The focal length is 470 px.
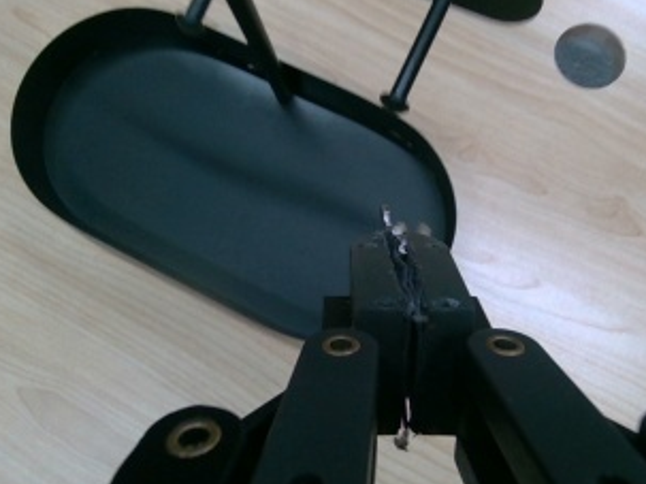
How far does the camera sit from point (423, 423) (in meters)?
0.082

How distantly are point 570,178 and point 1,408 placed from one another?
0.404 metres

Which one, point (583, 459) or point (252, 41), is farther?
point (252, 41)

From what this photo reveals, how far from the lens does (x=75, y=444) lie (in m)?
0.305

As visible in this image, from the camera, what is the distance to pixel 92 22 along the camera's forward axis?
0.320 metres

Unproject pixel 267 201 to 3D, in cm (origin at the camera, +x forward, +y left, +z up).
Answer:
(31.5, 3.6, 2.7)

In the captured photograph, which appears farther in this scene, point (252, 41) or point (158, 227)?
point (158, 227)

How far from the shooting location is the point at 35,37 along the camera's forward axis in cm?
35.6

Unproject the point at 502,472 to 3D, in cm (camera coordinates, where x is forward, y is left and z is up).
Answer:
(6.4, -2.6, -3.3)

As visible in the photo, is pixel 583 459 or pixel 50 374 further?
pixel 50 374

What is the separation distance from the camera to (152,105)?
335 millimetres

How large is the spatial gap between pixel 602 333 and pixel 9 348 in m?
0.387

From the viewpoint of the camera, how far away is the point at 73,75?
34.0 cm

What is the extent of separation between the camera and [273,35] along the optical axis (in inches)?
13.27

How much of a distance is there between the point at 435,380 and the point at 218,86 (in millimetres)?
300

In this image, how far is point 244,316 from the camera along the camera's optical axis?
307mm

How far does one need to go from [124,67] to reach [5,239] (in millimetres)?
145
